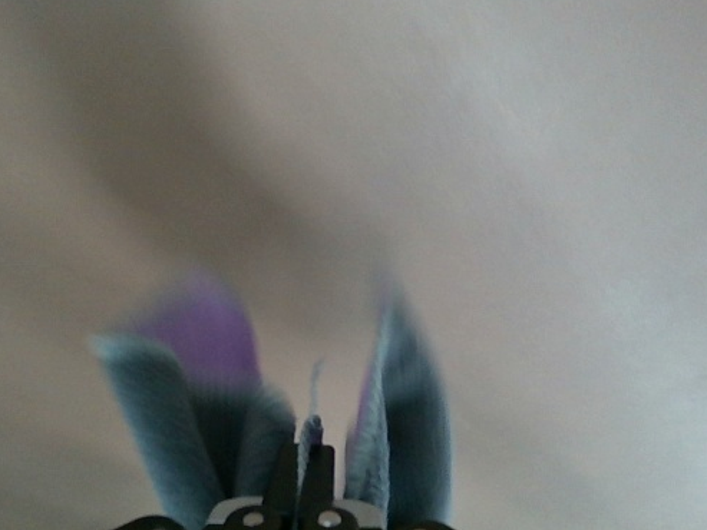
In the real scene, the surface at (638, 15) and the surface at (486, 513) are separated by 0.69m, point to point.
The surface at (380, 261) lies at roughly 0.48m from the camera.
The z-distance from the camera to the surface at (638, 15) is 0.39m.
